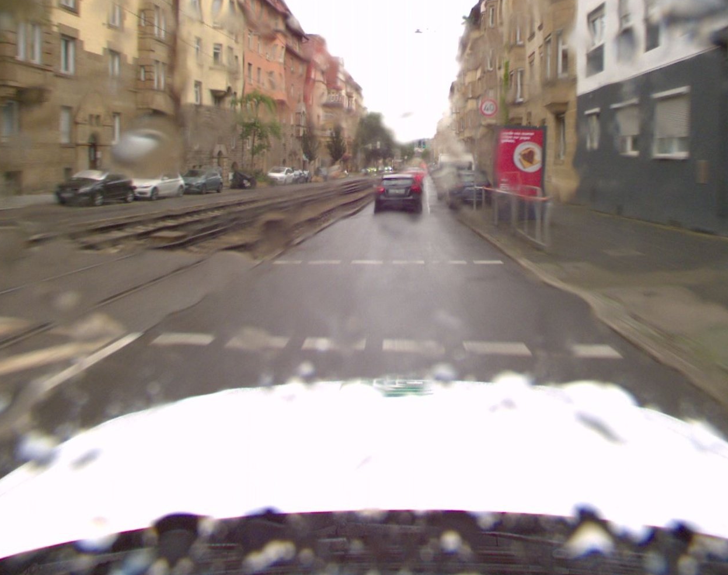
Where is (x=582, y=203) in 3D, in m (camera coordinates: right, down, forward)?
(7.84, -2.96, 19.94)

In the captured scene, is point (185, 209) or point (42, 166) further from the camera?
point (42, 166)

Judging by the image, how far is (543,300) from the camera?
6.45 metres

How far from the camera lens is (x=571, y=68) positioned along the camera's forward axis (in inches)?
814

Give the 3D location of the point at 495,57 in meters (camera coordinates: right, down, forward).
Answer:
(10.46, -17.82, 42.01)

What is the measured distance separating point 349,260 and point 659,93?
29.2 feet

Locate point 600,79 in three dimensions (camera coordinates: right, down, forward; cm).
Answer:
(768, -660, 1723)

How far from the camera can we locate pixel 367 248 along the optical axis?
10724 millimetres

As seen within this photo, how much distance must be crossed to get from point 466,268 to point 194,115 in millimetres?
37556

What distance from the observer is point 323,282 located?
772cm

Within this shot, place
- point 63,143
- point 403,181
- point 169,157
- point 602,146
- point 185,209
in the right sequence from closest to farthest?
point 602,146 < point 403,181 < point 185,209 < point 63,143 < point 169,157

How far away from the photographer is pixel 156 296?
22.7ft

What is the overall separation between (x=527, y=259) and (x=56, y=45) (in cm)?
2598

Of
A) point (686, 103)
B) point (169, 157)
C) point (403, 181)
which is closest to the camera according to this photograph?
point (686, 103)

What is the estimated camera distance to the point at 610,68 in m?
16.2

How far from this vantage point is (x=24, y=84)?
22.5m

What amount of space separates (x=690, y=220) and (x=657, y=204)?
5.96 ft

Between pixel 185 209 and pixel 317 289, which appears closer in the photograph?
pixel 317 289

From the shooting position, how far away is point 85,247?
11313 mm

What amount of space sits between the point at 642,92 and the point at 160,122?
30.7 m

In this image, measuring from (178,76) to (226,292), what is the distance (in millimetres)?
37053

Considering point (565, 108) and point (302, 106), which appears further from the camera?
point (302, 106)

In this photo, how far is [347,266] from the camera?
28.9ft
